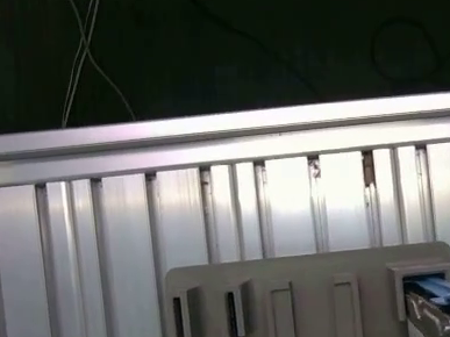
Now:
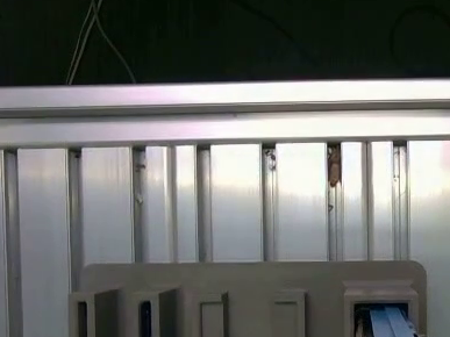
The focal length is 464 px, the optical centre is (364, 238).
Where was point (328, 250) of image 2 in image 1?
[369, 239]
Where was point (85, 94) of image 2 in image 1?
[155, 127]
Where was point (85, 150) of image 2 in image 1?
[159, 173]
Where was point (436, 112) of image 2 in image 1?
[448, 119]
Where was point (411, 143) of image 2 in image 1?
[429, 146]
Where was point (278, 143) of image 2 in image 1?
[320, 155]
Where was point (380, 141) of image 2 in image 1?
[404, 146]
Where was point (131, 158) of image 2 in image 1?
[199, 177]
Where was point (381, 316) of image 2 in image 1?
[428, 283]
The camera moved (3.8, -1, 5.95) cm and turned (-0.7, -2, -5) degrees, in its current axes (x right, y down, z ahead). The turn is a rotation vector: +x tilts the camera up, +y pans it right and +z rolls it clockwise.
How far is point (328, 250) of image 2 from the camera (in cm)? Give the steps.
In image 1: (369, 239)
Lens distortion: small
With the camera's turn undone = (369, 239) rotated by (0.7, 2, 5) degrees = (385, 234)
Shift in x = 385 − 328 = 57 px
Pixels from centre = 385 − 364 = 21 px
Depth = (focal length × move right − pixels from centre × move ahead) / shift = (464 × 3.8 − 21 × 5.95) / 57 = (1763.2 − 124.95) / 57 = 1638.25 / 57 = 28.7 cm
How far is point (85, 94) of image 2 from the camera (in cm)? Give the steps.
In image 1: (155, 127)
Lens distortion: small
With the camera's turn undone = (155, 127) rotated by (0.7, 2, 5) degrees = (184, 106)
Shift in x = 184 − 85 = 99 px
Pixels from centre = 184 − 364 = -180 px
Depth = (focal length × move right − pixels from centre × move ahead) / shift = (464 × 3.8 − (-180) × 5.95) / 99 = (1763.2 − (-1071)) / 99 = 2834.2 / 99 = 28.6 cm
